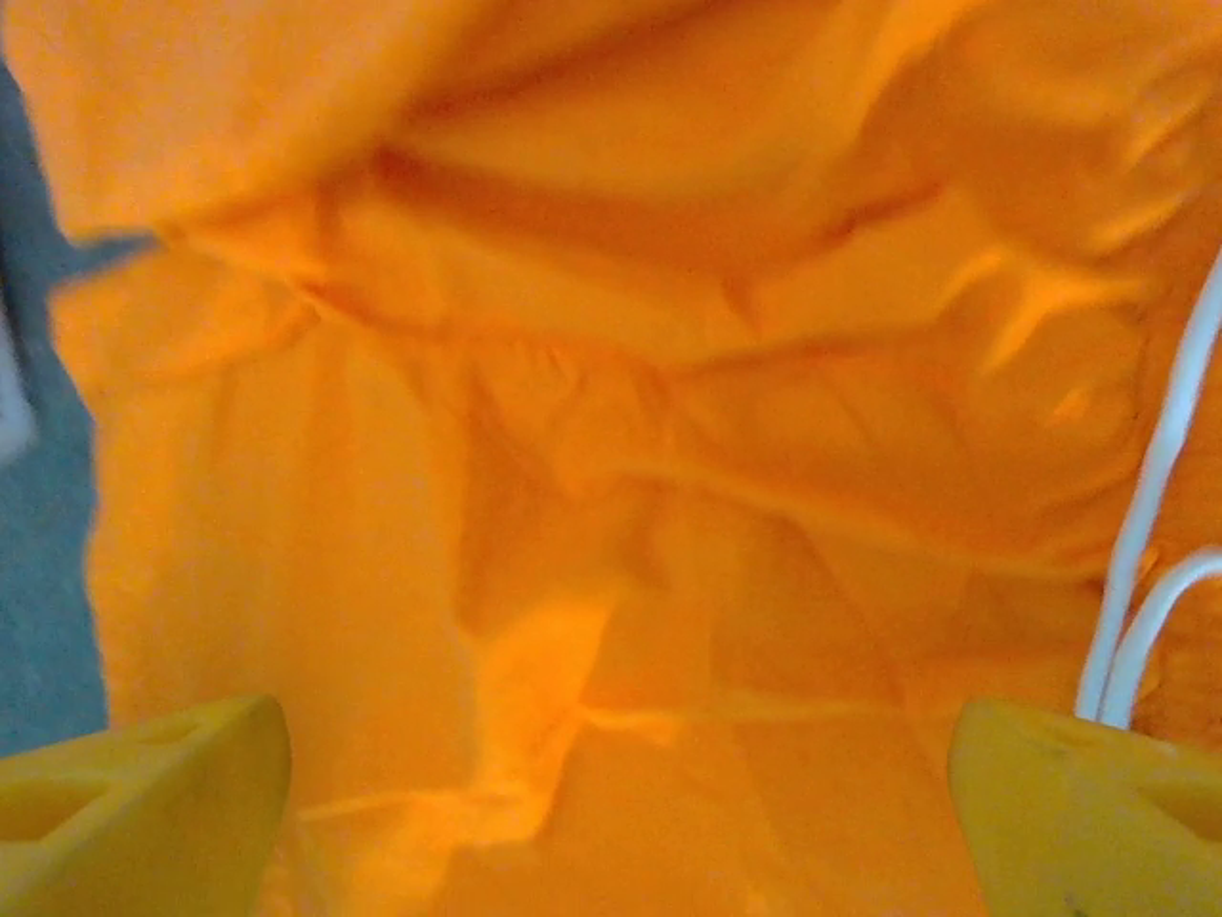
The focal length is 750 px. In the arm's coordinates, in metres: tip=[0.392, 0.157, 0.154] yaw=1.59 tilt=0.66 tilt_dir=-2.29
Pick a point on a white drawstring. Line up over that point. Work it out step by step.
White drawstring: at (1123, 574)
Going straight down, the gripper lands at: (841, 578)
Error right in the image ≈ 0.061 m
Error up in the image ≈ 0.008 m
Image right, in the arm's axes = (cos(yaw), sin(yaw)) = (cos(1.59), sin(1.59)) = (-0.019, 1.000)
Image up, in the arm's axes = (-sin(yaw), cos(yaw)) = (-1.000, -0.019)
Move = error right × image right + error up × image up = 0.061 × (-0.019, 1.000) + 0.008 × (-1.000, -0.019) = (-0.009, 0.061) m
Target = tip + move = (0.392, 0.157) + (-0.009, 0.061) = (0.383, 0.218) m
Length of the move = √((-0.009)² + 0.061²) = 0.062 m
Lined up already (within 0.02 m)? 0.062 ≥ 0.02, so no
